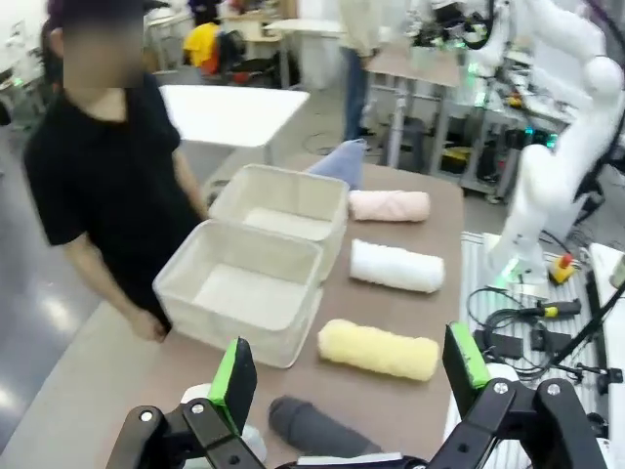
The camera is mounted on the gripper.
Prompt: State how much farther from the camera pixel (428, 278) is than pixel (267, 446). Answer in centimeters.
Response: Something like 19.2 cm.

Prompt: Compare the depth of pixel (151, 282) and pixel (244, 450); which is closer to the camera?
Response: Pixel (244, 450) is nearer.

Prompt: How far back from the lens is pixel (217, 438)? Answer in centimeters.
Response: 8.1 cm from the camera.

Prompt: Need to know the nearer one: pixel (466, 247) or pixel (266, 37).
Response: Pixel (466, 247), I think.

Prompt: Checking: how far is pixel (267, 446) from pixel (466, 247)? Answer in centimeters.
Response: Just about 88.1 cm.

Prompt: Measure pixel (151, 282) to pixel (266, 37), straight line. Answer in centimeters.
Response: The distance is about 384.8 cm.

